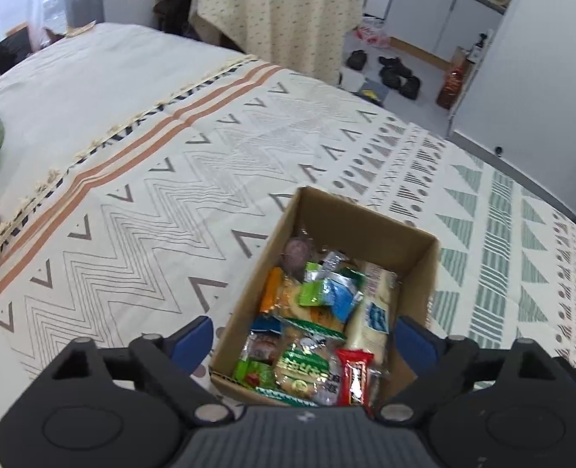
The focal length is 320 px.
What's the distance to the bright snack packets near (308,335) from the camera position (millimetres)? Tell me briefly.
=> 250 millimeters, roughly.
What's the distance to the brown cardboard box near (418,259) from the camera position (millimetres)? Tell me briefly.
=> 307 millimeters, roughly.
What's the distance to the surface at (214,86) from the camera position (millimetres)? Tell me briefly.
=> 593 millimeters, roughly.
What's the distance to the surface at (487,128) from the camera position (millimetres)? Tell me briefly.
=> 1294 millimeters, roughly.
What's the distance to the surface at (245,26) from the camera position (millimetres)? Tell me briefly.
=> 712 millimeters, roughly.
What's the distance to the surface at (115,162) from the camera position (millimetres)? Tell me briefly.
=> 428 millimeters, roughly.
Estimate the distance from the camera to the surface at (67,250). Report lengths in millimetres. Tell me briefly.
=> 330 millimeters from the camera.
I want the one farther from the camera, the surface at (536,181) or the surface at (421,304). Answer in a sentence.
=> The surface at (536,181) is the more distant one.
